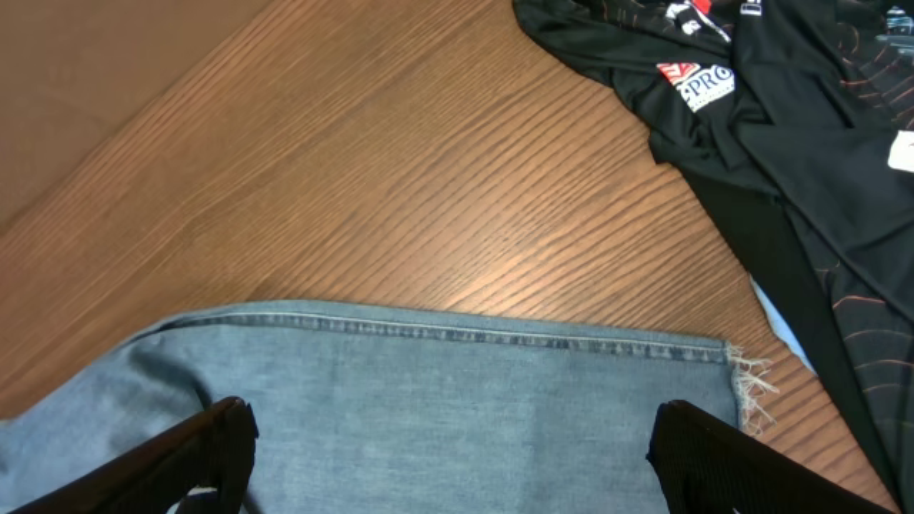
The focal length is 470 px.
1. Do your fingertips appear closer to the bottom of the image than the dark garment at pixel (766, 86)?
yes
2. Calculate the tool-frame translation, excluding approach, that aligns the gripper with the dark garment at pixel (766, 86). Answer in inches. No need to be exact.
9 inches to the right, 2 inches up
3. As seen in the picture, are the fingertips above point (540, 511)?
yes
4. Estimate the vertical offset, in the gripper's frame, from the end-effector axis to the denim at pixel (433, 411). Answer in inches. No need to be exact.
8 inches down
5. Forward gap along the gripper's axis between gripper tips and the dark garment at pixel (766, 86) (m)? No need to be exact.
0.27 metres
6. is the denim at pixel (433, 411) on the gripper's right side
no
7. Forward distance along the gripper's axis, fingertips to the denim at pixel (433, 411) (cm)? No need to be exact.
22 centimetres
